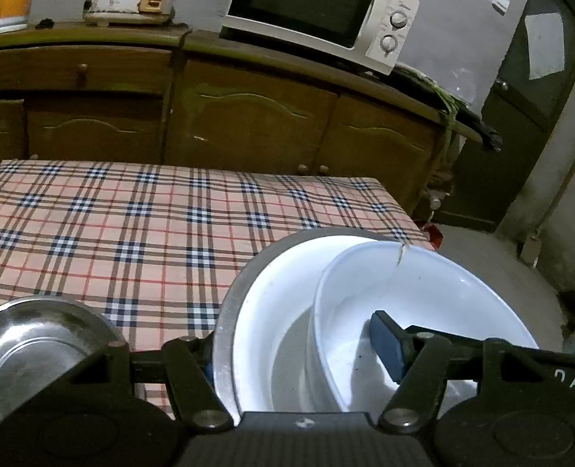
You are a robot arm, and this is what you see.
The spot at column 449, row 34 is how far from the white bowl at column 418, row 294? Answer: 1.427 m
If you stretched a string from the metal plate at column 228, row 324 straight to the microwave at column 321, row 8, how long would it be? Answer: 0.806 m
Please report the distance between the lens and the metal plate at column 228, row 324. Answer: 0.099 m
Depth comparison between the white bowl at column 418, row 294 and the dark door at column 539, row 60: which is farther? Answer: The dark door
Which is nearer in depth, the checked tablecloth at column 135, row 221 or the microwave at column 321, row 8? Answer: The checked tablecloth
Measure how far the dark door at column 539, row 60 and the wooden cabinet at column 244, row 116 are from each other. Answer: 1.834 m
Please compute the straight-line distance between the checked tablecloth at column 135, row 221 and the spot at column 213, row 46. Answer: 0.412 m
